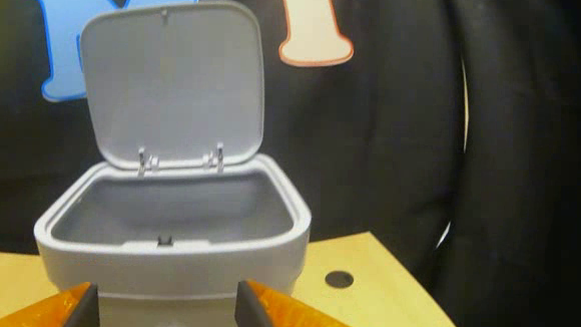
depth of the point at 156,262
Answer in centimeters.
approximately 16.7 cm

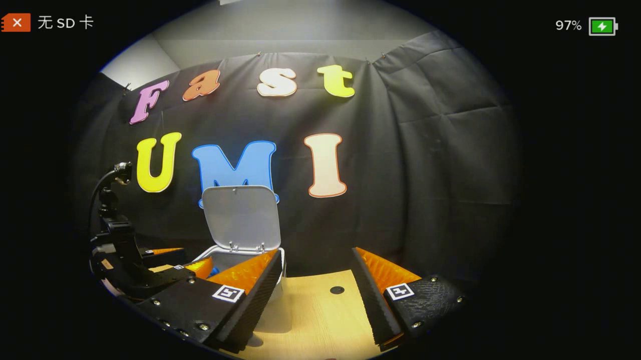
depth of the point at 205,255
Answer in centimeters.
approximately 29.3 cm

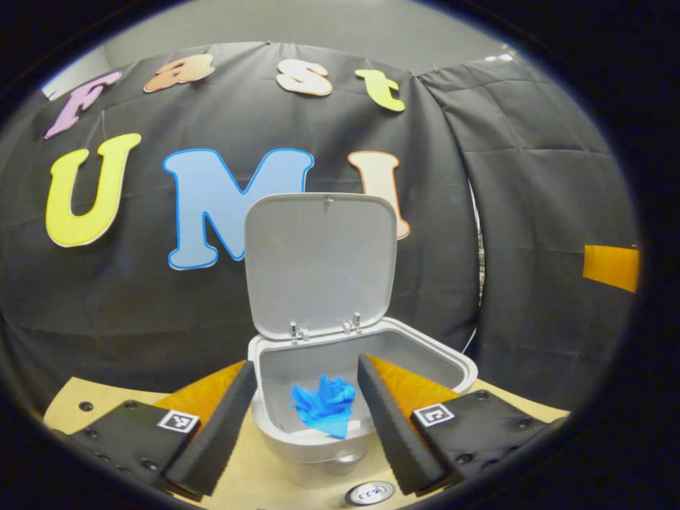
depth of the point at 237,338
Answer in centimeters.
approximately 49.3 cm

